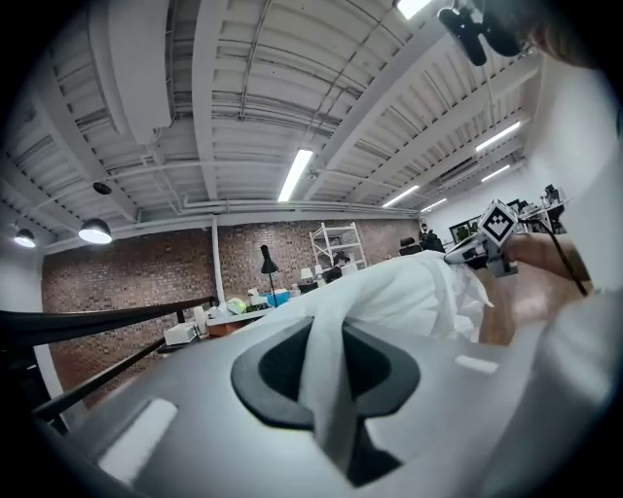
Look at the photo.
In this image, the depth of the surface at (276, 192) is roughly 319 centimetres.
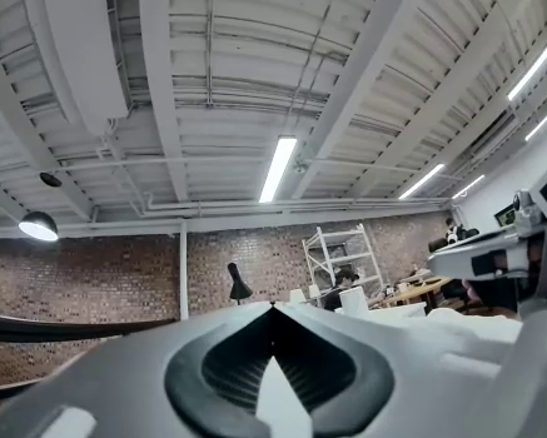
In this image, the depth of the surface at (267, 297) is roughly 296 centimetres.
